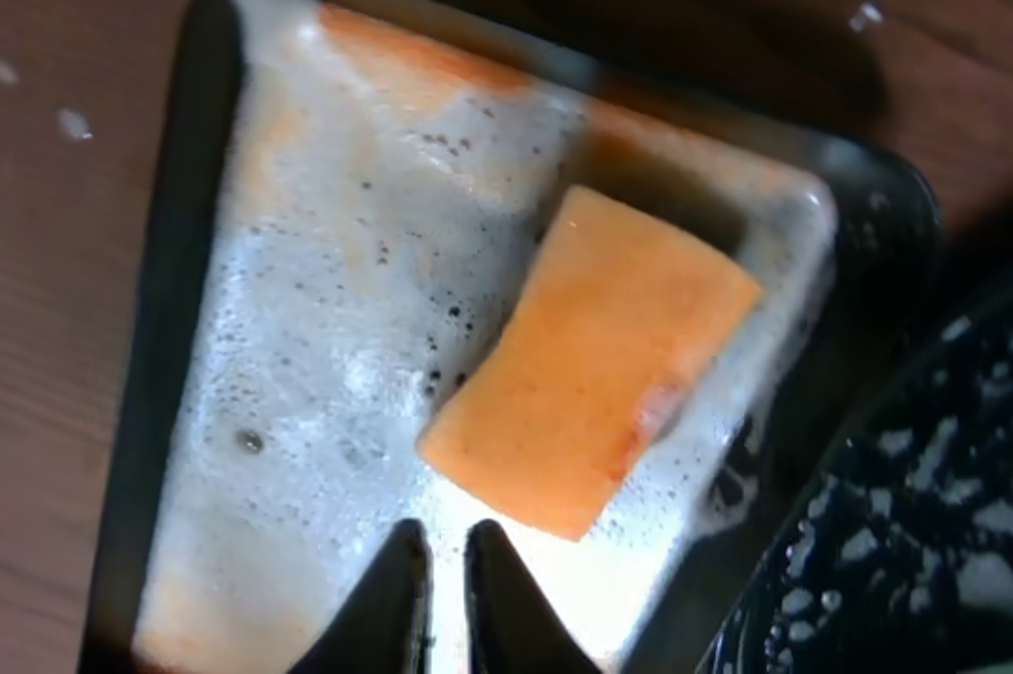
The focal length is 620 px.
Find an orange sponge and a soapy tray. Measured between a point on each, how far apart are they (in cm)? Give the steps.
Orange sponge: pixel (591, 358), depth ~ 16.5 cm
Soapy tray: pixel (186, 277), depth ~ 19.3 cm
Gap in the image plane ~ 12.3 cm
Depth gap = 19.3 - 16.5 = 2.8 cm
Straight-line distance = sqrt(gap in the image plane**2 + depth gap**2) = sqrt(12.3**2 + 2.8**2) = 12.6 cm
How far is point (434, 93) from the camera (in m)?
0.169
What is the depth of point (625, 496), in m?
0.203
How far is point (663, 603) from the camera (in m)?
0.213
